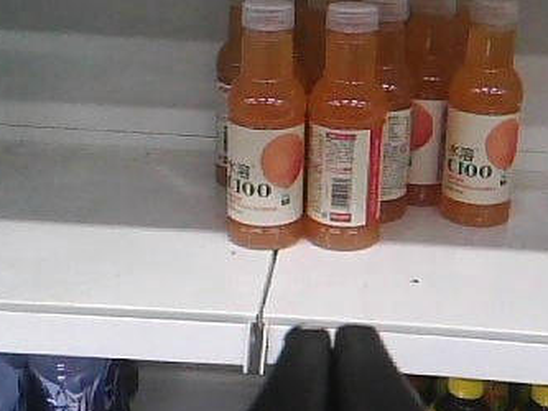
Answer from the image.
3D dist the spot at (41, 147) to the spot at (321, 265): 389 mm
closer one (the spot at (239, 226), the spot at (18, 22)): the spot at (239, 226)
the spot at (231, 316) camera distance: 577 mm
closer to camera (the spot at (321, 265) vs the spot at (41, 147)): the spot at (321, 265)
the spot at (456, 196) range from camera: 719 mm
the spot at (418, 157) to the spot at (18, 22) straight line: 442 mm
